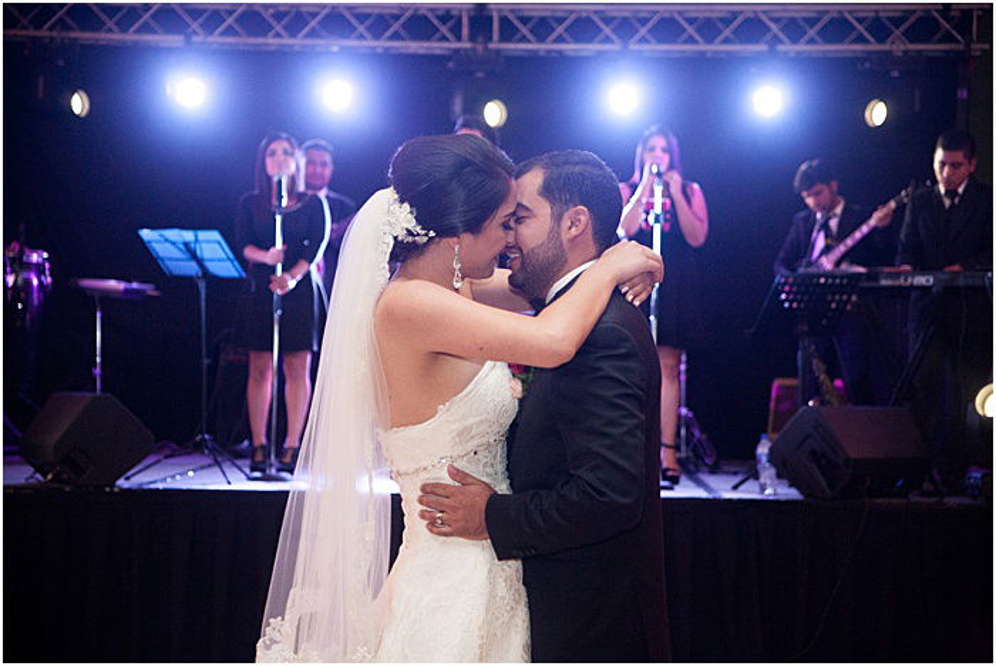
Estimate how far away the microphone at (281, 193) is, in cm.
578.5
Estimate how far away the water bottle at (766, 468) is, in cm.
551.6
